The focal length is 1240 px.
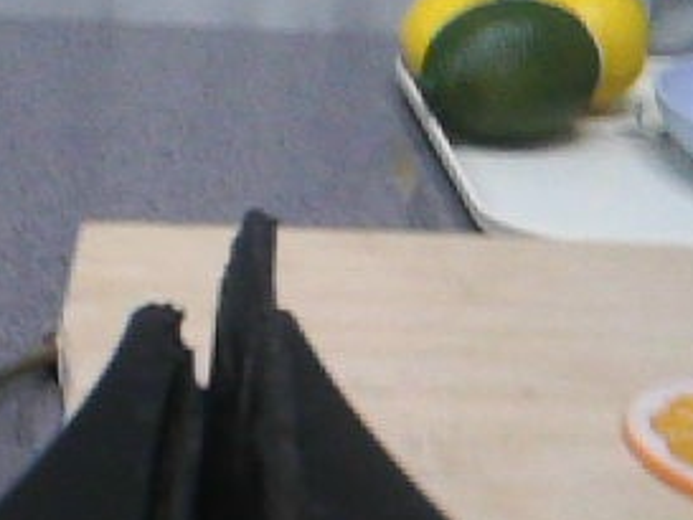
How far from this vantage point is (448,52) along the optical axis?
22.11 inches

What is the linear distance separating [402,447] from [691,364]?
101 mm

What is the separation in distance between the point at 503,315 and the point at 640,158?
0.225m

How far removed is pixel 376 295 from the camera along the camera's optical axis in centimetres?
38.4

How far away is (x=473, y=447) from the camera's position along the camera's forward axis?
0.312m

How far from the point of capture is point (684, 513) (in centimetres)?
29.6

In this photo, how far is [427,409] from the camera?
32.6 cm

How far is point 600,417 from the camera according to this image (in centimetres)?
33.1

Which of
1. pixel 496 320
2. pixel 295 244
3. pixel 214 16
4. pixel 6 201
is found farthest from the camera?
pixel 214 16

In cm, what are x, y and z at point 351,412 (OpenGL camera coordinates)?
(0.0, -1.2, -10.2)

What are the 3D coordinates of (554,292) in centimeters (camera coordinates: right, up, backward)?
(6.4, -1.0, -39.9)

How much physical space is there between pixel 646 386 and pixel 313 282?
0.101 metres

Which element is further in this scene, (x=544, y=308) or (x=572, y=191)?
(x=572, y=191)

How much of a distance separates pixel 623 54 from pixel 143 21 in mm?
301

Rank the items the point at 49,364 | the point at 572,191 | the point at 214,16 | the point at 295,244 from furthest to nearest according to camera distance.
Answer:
1. the point at 214,16
2. the point at 572,191
3. the point at 295,244
4. the point at 49,364

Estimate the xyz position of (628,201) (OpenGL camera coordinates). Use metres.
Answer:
(0.114, 0.025, -0.523)

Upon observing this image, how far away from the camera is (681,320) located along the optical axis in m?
0.390

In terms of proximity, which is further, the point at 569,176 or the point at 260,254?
the point at 569,176

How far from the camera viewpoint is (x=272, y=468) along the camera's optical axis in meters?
0.092

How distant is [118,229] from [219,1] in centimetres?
38.0

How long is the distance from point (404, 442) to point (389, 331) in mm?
59

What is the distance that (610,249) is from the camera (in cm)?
43.7

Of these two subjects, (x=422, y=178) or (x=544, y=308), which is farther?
(x=422, y=178)
